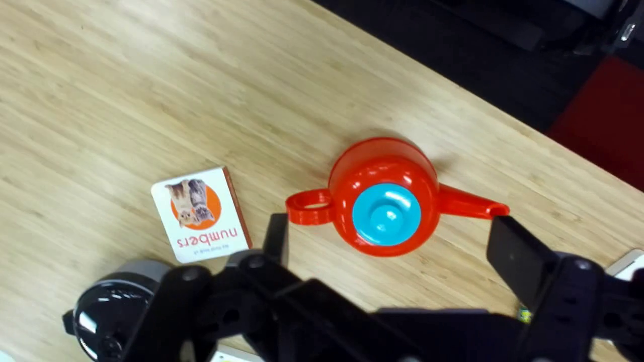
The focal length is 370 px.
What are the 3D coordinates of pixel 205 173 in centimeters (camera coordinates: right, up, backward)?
(-12.9, 1.0, -40.7)

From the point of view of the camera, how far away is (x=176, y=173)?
42.4 centimetres

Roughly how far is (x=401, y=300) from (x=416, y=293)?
0.020 meters

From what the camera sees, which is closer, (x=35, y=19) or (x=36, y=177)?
(x=35, y=19)

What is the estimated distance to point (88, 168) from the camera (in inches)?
17.12

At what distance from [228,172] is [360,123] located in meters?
0.158

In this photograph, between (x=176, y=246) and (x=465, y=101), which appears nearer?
(x=465, y=101)

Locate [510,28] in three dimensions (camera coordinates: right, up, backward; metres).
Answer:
(0.583, 0.475, -1.141)

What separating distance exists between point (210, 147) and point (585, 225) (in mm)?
409

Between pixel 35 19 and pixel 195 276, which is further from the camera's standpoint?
pixel 35 19

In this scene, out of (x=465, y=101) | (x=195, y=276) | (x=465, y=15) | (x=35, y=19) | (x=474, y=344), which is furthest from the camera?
(x=465, y=15)

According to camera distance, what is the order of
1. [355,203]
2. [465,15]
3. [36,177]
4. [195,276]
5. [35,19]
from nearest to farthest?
[195,276] → [355,203] → [35,19] → [36,177] → [465,15]

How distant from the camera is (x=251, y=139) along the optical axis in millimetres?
402

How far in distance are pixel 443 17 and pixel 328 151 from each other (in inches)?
39.02

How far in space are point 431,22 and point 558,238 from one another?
0.976 m

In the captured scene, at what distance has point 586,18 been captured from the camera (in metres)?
0.495

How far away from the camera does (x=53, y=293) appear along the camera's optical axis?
49.7cm

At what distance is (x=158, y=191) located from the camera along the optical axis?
0.419 m

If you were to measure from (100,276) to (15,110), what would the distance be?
0.728ft

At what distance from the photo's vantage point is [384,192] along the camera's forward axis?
0.308 meters

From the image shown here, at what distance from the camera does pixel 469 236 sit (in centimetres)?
40.4

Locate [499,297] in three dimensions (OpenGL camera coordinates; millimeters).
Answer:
(201, -131, -419)

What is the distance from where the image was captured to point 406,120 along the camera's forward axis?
377 mm
